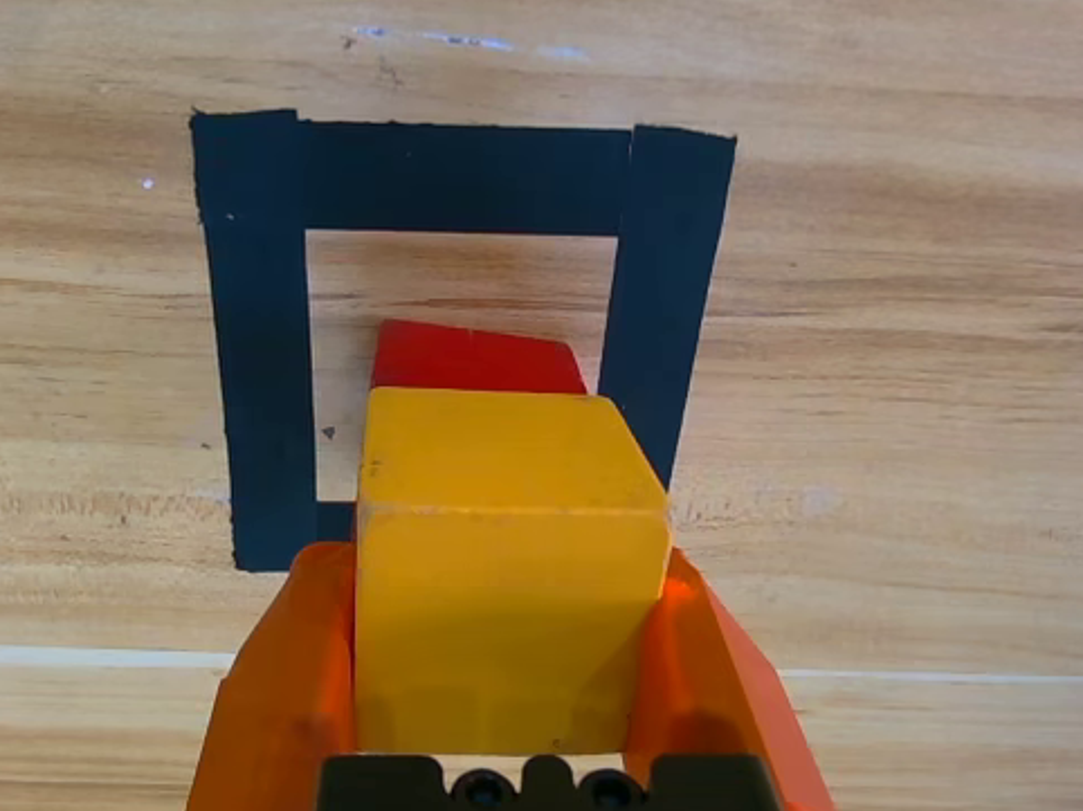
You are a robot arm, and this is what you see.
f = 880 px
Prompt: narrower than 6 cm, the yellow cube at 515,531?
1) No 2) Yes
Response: 2

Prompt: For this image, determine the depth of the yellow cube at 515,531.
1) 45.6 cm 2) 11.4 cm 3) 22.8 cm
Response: 2

